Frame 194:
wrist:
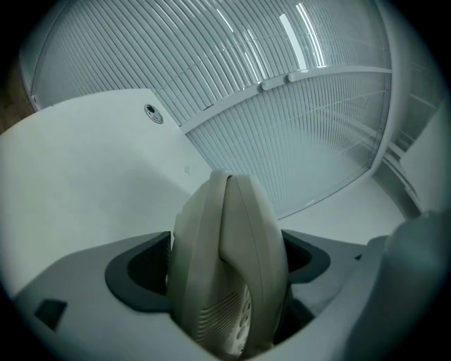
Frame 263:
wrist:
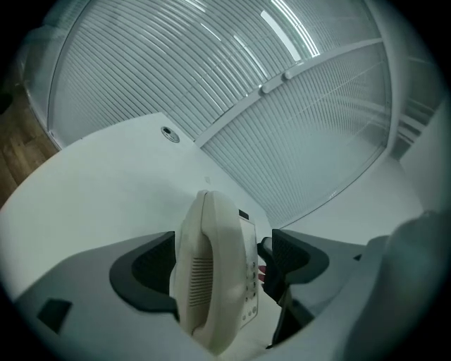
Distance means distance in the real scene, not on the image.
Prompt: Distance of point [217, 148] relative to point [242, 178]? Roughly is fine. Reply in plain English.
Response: Taking depth into account, point [242, 178] and point [217, 148] are 205 mm apart.

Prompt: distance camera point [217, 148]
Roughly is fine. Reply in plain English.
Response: From the lens, point [217, 148] is about 444 mm away.

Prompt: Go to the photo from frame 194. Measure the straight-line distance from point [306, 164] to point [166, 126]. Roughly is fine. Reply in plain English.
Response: The segment joining point [306, 164] and point [166, 126] has a length of 715 mm.

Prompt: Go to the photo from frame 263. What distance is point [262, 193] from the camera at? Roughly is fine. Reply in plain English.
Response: The estimated depth of point [262, 193] from the camera is 640 mm.

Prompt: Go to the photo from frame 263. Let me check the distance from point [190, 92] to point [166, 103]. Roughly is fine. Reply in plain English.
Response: The distance from point [190, 92] to point [166, 103] is 96 mm.

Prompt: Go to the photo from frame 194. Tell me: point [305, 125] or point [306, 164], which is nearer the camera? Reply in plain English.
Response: Depth-wise, of point [305, 125] and point [306, 164], the nearer is point [305, 125].

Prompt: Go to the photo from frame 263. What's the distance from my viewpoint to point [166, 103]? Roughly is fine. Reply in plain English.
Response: Point [166, 103] sits 307 mm from the camera.

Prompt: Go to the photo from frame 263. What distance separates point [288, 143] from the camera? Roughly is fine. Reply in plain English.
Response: Point [288, 143] has a depth from the camera of 449 mm.

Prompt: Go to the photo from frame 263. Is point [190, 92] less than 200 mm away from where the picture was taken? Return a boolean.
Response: False

